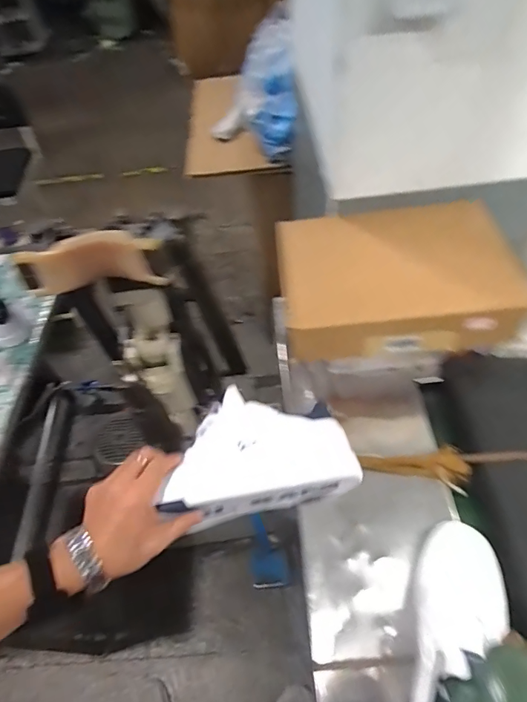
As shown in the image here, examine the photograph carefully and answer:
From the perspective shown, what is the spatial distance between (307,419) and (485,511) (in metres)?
0.380

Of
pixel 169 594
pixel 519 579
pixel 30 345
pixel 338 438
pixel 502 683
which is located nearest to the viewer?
pixel 502 683

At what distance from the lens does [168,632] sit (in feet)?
4.015

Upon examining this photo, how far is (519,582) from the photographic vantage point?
0.654m

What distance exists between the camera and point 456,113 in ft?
2.254

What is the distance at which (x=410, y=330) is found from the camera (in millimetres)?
672

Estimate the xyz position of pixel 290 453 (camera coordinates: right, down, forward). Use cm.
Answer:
(3.2, 12.0, 51.4)

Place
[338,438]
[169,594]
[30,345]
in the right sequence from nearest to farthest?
[338,438], [30,345], [169,594]

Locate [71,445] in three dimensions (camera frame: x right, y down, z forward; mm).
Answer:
(-687, 339, 1566)

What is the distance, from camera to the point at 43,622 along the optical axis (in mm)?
1207

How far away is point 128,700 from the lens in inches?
44.73

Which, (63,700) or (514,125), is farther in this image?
(63,700)

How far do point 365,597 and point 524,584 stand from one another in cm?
24.6

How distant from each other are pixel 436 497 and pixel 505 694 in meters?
0.346

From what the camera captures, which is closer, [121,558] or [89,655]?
[121,558]

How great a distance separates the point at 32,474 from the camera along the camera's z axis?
1.532m

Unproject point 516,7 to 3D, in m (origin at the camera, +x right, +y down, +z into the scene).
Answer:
(0.324, -0.440, 0.560)

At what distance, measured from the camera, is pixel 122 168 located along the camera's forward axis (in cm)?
263.2

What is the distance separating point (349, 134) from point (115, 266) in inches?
16.66

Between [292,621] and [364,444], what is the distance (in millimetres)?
669

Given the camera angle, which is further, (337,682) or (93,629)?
(93,629)

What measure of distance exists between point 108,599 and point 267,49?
68.40 inches

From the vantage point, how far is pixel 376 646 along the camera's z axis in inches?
22.78
